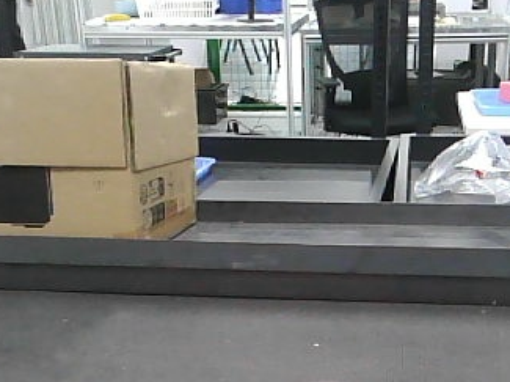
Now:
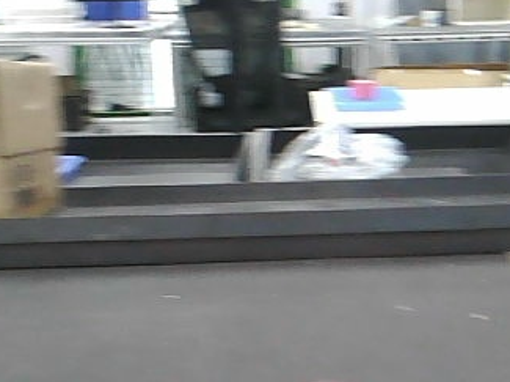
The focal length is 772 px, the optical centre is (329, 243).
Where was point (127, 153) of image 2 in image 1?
[261, 156]
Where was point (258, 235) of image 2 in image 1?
[416, 272]
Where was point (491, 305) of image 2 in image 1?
out of view
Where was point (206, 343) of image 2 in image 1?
out of view
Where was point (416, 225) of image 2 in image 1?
out of view
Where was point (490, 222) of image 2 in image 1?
out of view
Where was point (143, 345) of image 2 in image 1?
out of view
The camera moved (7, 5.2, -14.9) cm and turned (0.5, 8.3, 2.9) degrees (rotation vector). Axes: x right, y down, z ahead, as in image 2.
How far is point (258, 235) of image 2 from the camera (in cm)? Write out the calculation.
Match in image 1: (416, 272)
Lens distortion: small
With the camera's turn undone = (416, 272) rotated by (-0.5, -8.3, -2.9) degrees = (305, 277)
Parallax in x = 305 - 258 = 47 px
Pixels from centre = 305 - 329 = -24 px
Depth = (focal length * move right - pixels from centre * move ahead) / parallax = (772 * 7 - (-24) * (-14.9)) / 47 = (5404 - 357.6) / 47 = 5046.4 / 47 = 107.4 cm
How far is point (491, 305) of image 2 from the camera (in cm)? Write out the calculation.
Match in image 1: out of view, so can't triangulate
Estimated depth: about 96.2 cm
